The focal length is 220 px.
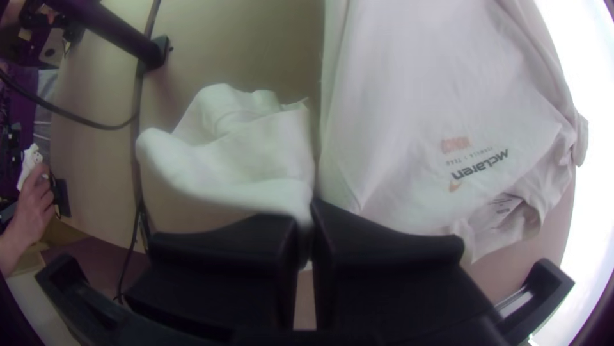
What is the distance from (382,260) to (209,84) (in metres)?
0.232

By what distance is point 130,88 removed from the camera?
221 mm

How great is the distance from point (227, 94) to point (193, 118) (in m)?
0.026

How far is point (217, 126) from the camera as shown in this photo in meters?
0.116

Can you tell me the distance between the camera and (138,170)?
0.216 m

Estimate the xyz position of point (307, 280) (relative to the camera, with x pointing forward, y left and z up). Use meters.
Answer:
(0.200, 0.000, -0.140)

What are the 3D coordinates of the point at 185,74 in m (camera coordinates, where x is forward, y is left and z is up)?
(0.216, 0.142, 0.084)

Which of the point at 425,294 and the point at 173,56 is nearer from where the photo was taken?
the point at 425,294

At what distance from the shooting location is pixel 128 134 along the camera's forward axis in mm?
218

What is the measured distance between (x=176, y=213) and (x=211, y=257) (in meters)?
0.224

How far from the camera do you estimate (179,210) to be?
21.0 centimetres

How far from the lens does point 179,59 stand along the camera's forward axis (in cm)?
21.8

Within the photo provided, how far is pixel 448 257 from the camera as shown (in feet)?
0.120

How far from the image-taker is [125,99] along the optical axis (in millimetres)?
221

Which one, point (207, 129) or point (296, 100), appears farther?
point (296, 100)

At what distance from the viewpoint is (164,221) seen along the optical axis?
0.211 metres

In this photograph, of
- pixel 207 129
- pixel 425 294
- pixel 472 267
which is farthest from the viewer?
pixel 472 267

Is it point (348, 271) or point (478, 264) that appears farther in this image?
point (478, 264)

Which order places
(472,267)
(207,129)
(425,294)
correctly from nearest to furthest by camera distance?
1. (425,294)
2. (207,129)
3. (472,267)

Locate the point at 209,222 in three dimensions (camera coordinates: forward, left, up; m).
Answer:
(0.208, 0.105, -0.080)

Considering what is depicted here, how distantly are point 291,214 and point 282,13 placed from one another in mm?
221

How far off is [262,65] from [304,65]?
43 mm

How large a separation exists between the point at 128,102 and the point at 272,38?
21.3 cm
